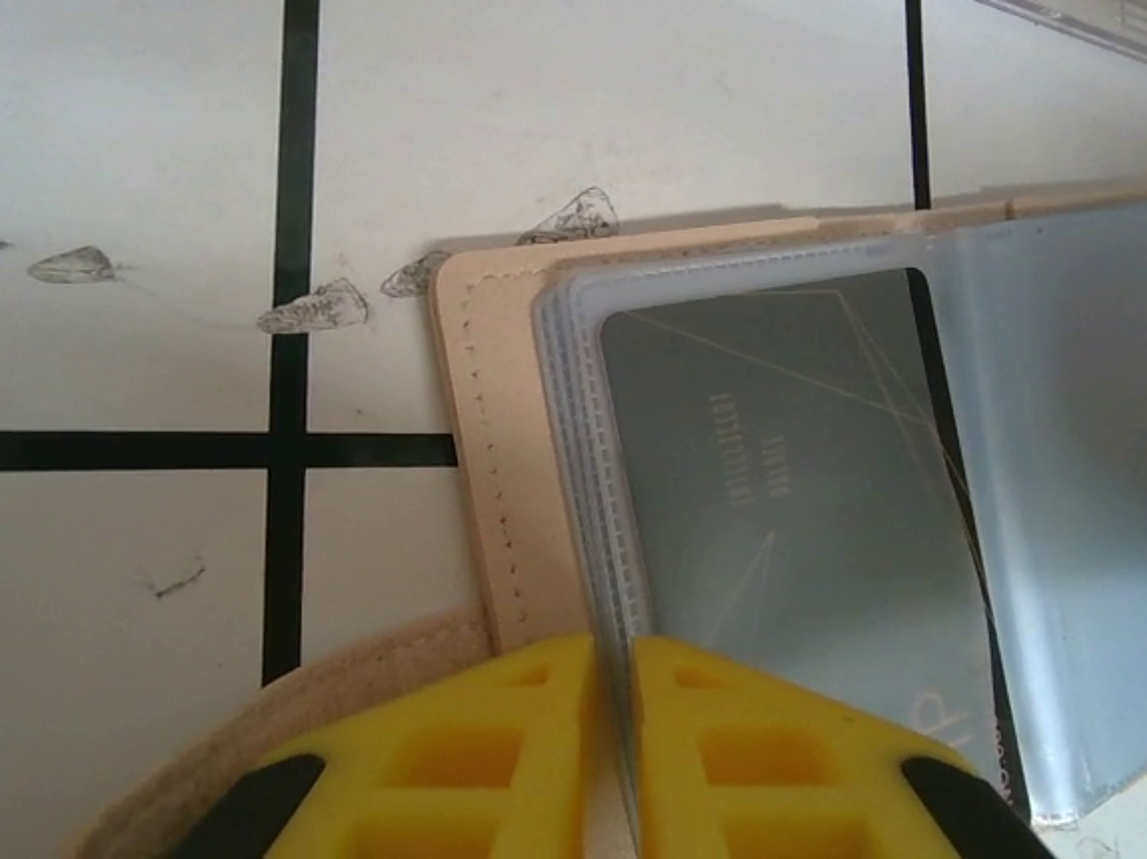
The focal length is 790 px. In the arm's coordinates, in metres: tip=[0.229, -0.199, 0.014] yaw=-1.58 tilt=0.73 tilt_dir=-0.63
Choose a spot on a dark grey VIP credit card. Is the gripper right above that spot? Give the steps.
Dark grey VIP credit card: at (808, 524)
Going straight down, the gripper lands at: (604, 668)
Error right in the image: about 0.029 m
Error up in the image: about 0.017 m
Image right, in the arm's axes = (cos(yaw), sin(yaw)) = (cos(-1.58), sin(-1.58)) = (-0.009, -1.000)
Image up, in the arm's axes = (-sin(yaw), cos(yaw)) = (1.000, -0.009)
Move = error right * image right + error up * image up = 0.029 * (-0.009, -1.000) + 0.017 * (1.000, -0.009) = (0.017, -0.029) m
Goal = tip + move = (0.229, -0.199) + (0.017, -0.029) = (0.246, -0.228) m
Length of the move = sqrt(0.017^2 + (-0.029)^2) = 0.034 m
Lined up (within 0.02 m)? 0.034 >= 0.02, so no
